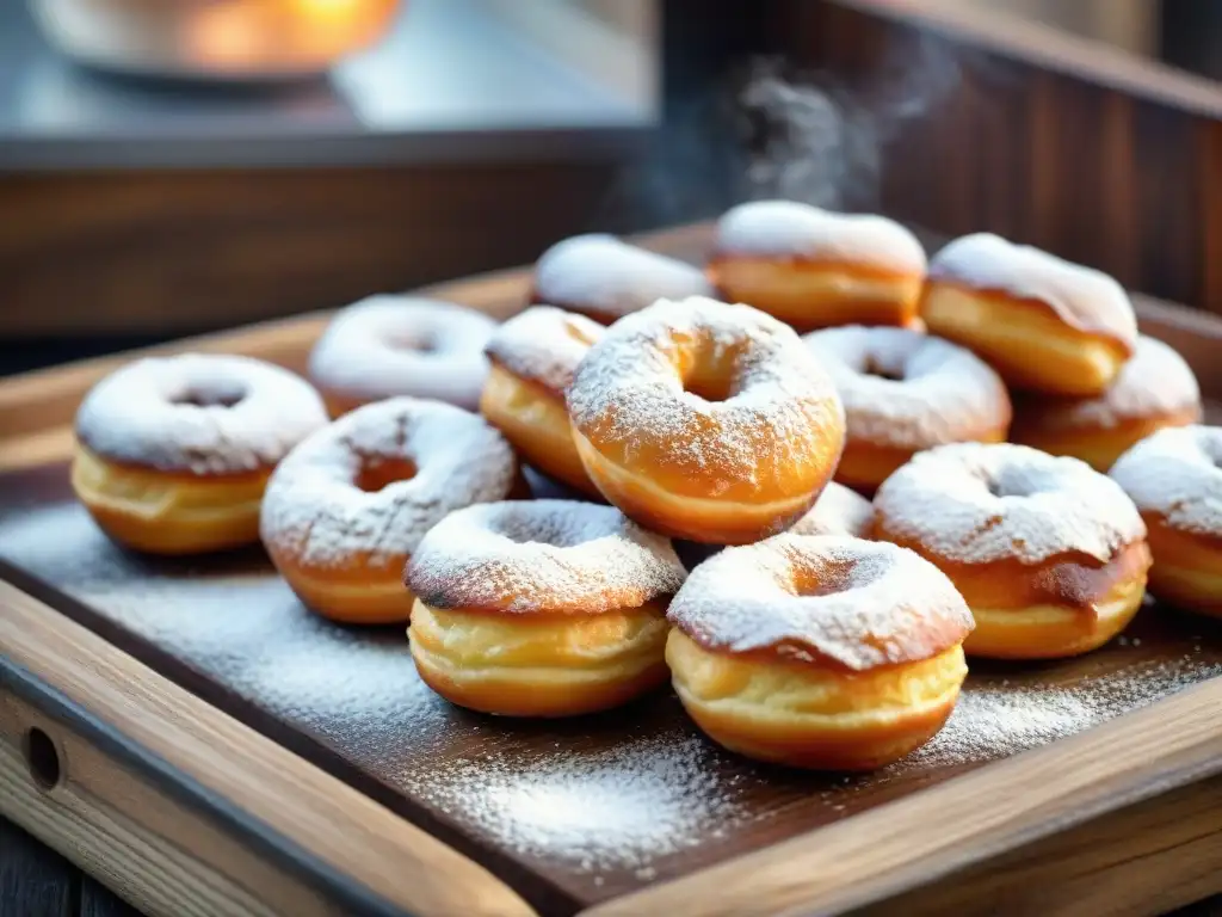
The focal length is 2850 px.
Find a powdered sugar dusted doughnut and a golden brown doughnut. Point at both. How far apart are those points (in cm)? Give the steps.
Powdered sugar dusted doughnut: pixel (821, 603), depth ~ 75.0 cm
Golden brown doughnut: pixel (818, 651), depth ~ 73.8 cm
Gap in the image plane ~ 1.2 cm
Depth gap = 75.0 - 73.8 = 1.2 cm
Total distance = sqrt(gap in the image plane**2 + depth gap**2) = sqrt(1.2**2 + 1.2**2) = 1.7 cm
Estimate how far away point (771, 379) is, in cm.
81.5
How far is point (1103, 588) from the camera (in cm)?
81.6
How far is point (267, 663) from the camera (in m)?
0.84
